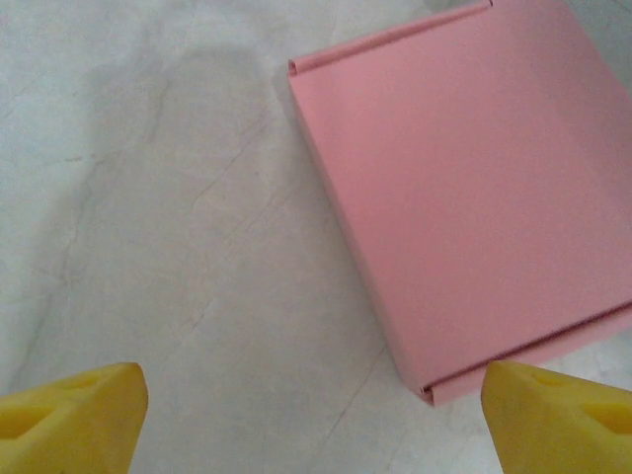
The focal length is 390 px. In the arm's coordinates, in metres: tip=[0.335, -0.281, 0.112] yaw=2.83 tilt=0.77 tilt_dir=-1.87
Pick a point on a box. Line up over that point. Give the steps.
Box: pixel (464, 189)
Where the gripper would land: (316, 374)
Gap right in the image: about 0.062 m
Gap up in the image: about 0.071 m
Image right, in the arm's axes = (cos(yaw), sin(yaw)) = (cos(2.83), sin(2.83)) = (-0.952, 0.307)
Image up, in the arm's axes = (-sin(yaw), cos(yaw)) = (-0.307, -0.952)
Move = gap right * image right + gap up * image up = 0.062 * (-0.952, 0.307) + 0.071 * (-0.307, -0.952) = (-0.081, -0.049) m
Target = tip + move = (0.335, -0.281) + (-0.081, -0.049) = (0.254, -0.330) m
Distance to move = sqrt((-0.081)^2 + (-0.049)^2) = 0.095 m
Lined up already (within 0.02 m)? 0.095 >= 0.02, so no
